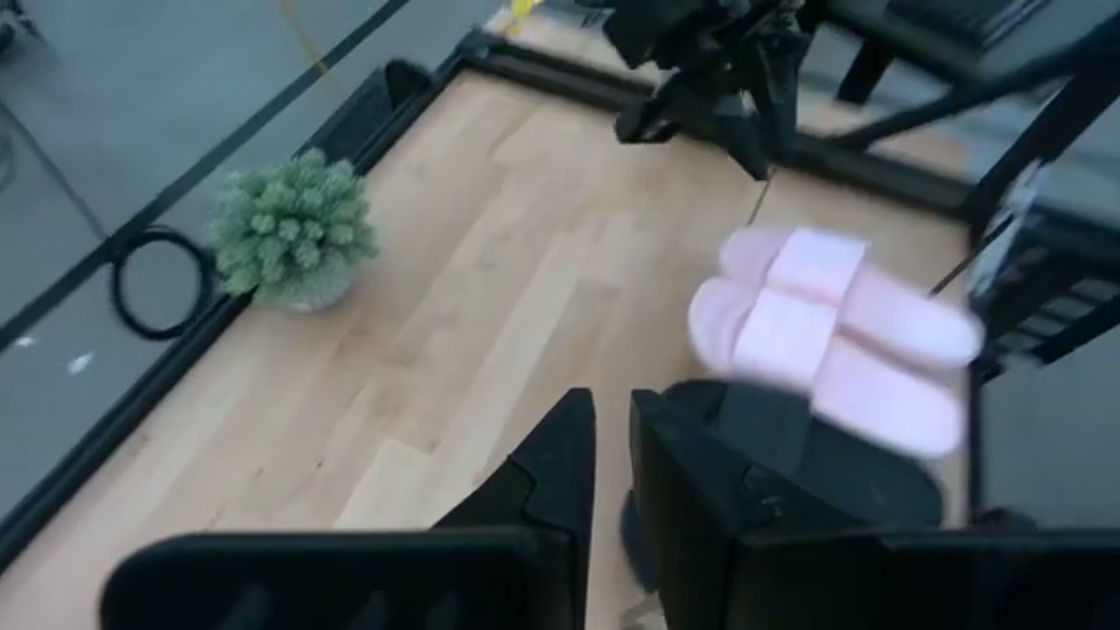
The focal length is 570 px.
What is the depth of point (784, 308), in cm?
51.2
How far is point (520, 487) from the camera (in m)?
0.067
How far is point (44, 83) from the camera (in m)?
2.049
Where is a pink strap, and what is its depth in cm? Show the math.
Position in the image: (818, 261)
Edges: (780, 252), (855, 275)
Size in the image = √((855 − 780)² + (275 − 252)²) = 78 px
Real size ≈ 7.1 cm
Distance = focal length × real size ÷ size in the image = 570 × 7.1 ÷ 78 = 51.9 cm
